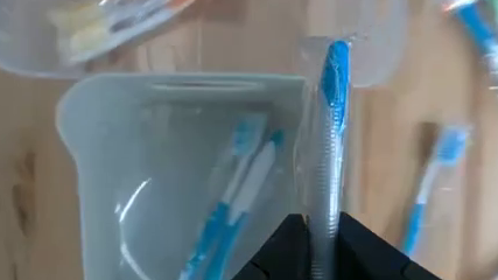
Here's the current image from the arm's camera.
* **the wrapped blue toothbrush at pixel (334, 105) range from camera (m):** 0.09
* **closest to lens, the spot at (333, 261) or the spot at (163, 116):** spot at (333, 261)
* **sensor-to-spot at (209, 150) distance (m):** 0.26
* **range the spot at (333, 261) to the wrapped blue toothbrush at pixel (334, 105) (m):** 0.04
* **nearest to cam (the spot at (368, 251)|the spot at (287, 155)):** spot at (368, 251)
